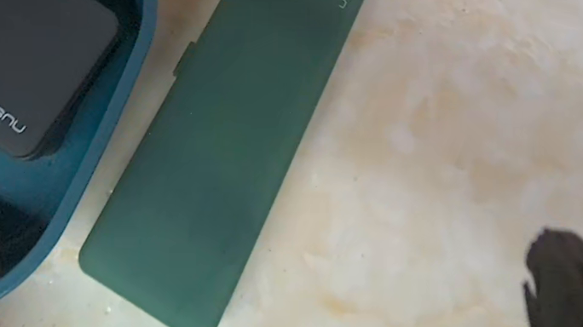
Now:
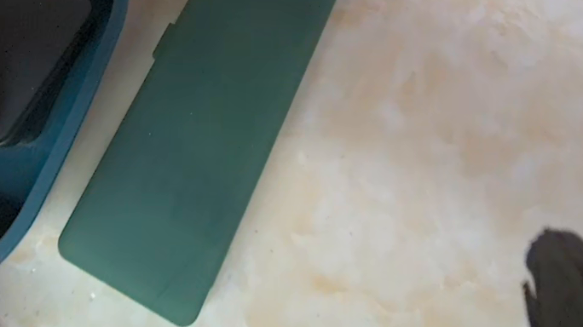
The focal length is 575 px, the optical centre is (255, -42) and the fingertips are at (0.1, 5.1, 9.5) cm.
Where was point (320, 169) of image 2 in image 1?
[333, 191]
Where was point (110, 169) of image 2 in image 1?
[130, 185]
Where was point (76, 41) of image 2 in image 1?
[102, 57]
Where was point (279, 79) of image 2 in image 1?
[297, 100]
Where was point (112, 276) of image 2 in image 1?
[130, 290]
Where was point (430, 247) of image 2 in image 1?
[439, 271]
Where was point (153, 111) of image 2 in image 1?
[173, 128]
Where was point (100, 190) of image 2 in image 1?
[120, 205]
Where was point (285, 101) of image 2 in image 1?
[302, 123]
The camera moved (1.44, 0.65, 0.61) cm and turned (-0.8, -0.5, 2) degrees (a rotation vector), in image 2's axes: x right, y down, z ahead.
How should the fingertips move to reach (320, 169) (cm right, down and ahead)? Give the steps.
In image 1: (333, 191)
Lens distortion: small
Corrected for the turn = (333, 191) rotated by (0.8, 0.5, -2) degrees = (346, 179)
Disparity in x = 346 - 320 = 26 px
Pixels from centre = 346 - 255 = 91 px
Depth = (focal length * move right - pixels from centre * move ahead) / disparity = (575 * 1.44 - 91 * 0.61) / 26 = (828 - 55.51) / 26 = 772.49 / 26 = 29.7 cm
Right of the camera: about 3.3 cm
Down from the camera: about 10.2 cm
Offset = (right, down, depth) - fingertips = (3.3, 10.2, 29.7) - (0.1, 5.1, 9.5) = (3.2, 5.1, 20.2) cm
Between the fingers? no
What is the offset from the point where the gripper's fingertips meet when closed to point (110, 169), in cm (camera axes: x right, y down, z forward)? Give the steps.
In image 1: (130, 185)
Lens distortion: small
Corrected for the turn = (130, 185) rotated by (0.8, 0.5, -2) degrees = (144, 179)
Disparity in x = 144 - 110 = 34 px
Pixels from centre = 144 - 255 = -111 px
Depth = (focal length * move right - pixels from centre * move ahead) / disparity = (575 * 1.44 - (-111) * 0.61) / 34 = (828 - (-67.71)) / 34 = 895.71 / 34 = 26.3 cm
Right of the camera: about -6.7 cm
Down from the camera: about 9.1 cm
Offset = (right, down, depth) - fingertips = (-6.7, 9.1, 26.3) - (0.1, 5.1, 9.5) = (-6.8, 4.0, 16.8) cm
Between the fingers? no
